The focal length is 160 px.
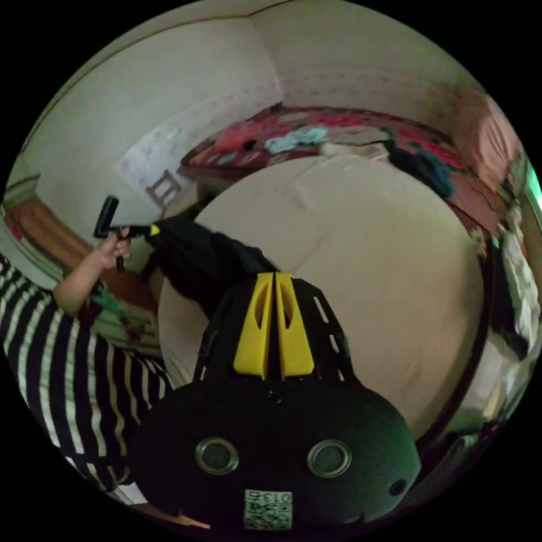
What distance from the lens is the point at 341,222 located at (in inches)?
18.05

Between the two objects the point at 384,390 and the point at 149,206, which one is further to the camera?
the point at 149,206

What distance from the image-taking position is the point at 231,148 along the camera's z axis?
1.318 meters

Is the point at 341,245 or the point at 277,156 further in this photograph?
the point at 277,156

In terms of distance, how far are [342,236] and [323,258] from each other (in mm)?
96

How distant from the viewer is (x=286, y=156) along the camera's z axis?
88.0 cm

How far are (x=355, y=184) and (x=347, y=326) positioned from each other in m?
0.525

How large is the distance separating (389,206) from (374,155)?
42.5 centimetres

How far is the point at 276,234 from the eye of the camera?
513 mm

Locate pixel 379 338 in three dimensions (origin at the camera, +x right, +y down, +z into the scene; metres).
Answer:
(0.245, 0.144, 0.300)

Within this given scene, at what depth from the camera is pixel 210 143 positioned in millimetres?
1775

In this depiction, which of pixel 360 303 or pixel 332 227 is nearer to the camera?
pixel 360 303

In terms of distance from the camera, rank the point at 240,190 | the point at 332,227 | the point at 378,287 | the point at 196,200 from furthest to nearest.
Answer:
the point at 196,200 → the point at 240,190 → the point at 332,227 → the point at 378,287

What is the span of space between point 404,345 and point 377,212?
0.409m

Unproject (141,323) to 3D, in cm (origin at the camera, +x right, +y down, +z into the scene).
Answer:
(-120.5, 43.9, 112.4)

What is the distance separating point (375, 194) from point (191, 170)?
2.094 m

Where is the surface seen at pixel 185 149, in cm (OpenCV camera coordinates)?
(-128.5, -185.7, 167.0)

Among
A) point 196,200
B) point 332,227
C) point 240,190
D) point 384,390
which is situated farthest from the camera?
point 196,200

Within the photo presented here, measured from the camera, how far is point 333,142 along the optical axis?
0.824m

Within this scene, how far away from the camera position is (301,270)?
0.433 meters

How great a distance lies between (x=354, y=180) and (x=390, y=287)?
1.482 ft

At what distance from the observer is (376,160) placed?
55.4 cm

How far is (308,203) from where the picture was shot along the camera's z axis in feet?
1.747
